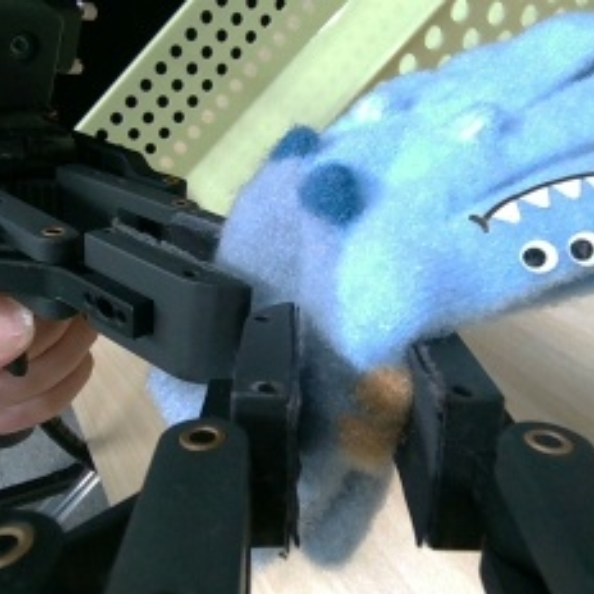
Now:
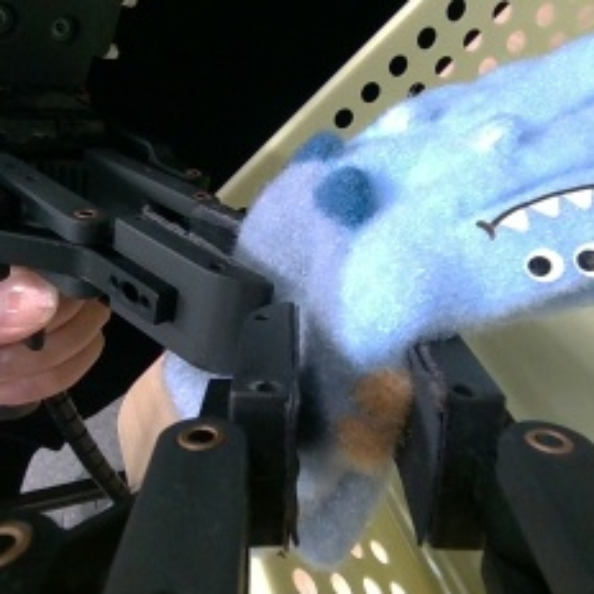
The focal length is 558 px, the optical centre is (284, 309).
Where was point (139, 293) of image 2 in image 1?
moved
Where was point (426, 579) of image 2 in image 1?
hidden
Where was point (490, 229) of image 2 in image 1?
moved
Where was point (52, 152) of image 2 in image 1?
moved
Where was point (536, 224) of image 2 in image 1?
moved
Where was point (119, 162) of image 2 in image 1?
moved
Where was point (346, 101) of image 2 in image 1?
[176, 39]
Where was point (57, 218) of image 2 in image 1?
moved
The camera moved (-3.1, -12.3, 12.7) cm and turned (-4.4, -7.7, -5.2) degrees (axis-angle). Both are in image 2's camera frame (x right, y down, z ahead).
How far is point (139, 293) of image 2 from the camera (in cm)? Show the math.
Same point in image 1: it moved, so can't triangulate
Estimated depth ≈ 11.8 cm
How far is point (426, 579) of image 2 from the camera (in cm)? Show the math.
Same point in image 1: hidden, so can't triangulate
Estimated depth ≈ 19.3 cm
